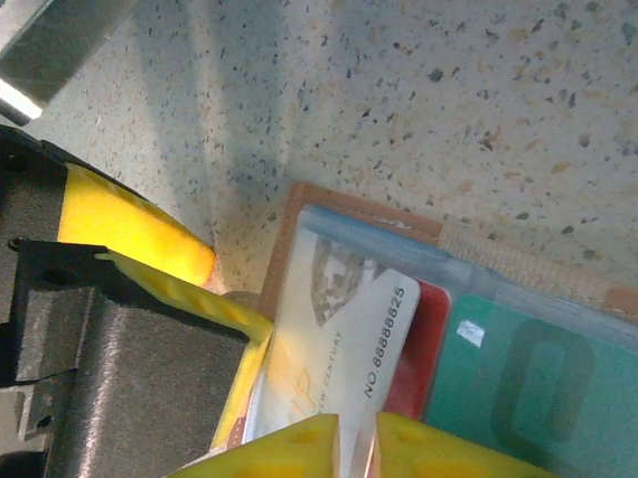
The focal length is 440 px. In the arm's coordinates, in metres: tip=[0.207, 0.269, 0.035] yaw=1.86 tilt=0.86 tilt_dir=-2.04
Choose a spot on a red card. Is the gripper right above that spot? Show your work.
Red card: pixel (430, 336)
Going straight down, the gripper lands at: (409, 417)
Offset right in the picture ≈ 0.007 m
Offset up in the picture ≈ 0.021 m
Picture right, in the arm's axes = (cos(yaw), sin(yaw)) = (cos(1.86), sin(1.86)) = (-0.285, 0.958)
Picture up, in the arm's axes = (-sin(yaw), cos(yaw)) = (-0.958, -0.285)
Move = offset right × picture right + offset up × picture up = 0.007 × (-0.285, 0.958) + 0.021 × (-0.958, -0.285) = (-0.022, 0.001) m
Target = tip + move = (0.207, 0.269) + (-0.022, 0.001) = (0.185, 0.270) m
Length of the move = √((-0.022)² + 0.001²) = 0.022 m
Lined up (within 0.02 m)? 0.022 ≥ 0.02, so no
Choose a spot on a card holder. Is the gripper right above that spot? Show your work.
Card holder: pixel (357, 213)
Going straight down, the gripper lands at: (409, 417)
Offset right in the picture ≈ -0.018 m
Offset up in the picture ≈ 0.055 m
Picture right, in the arm's axes = (cos(yaw), sin(yaw)) = (cos(1.86), sin(1.86)) = (-0.285, 0.958)
Picture up, in the arm's axes = (-sin(yaw), cos(yaw)) = (-0.958, -0.285)
Move = offset right × picture right + offset up × picture up = -0.018 × (-0.285, 0.958) + 0.055 × (-0.958, -0.285) = (-0.048, -0.033) m
Target = tip + move = (0.207, 0.269) + (-0.048, -0.033) = (0.159, 0.236) m
Length of the move = √((-0.048)² + (-0.033)²) = 0.058 m
Lined up (within 0.02 m)? 0.058 ≥ 0.02, so no
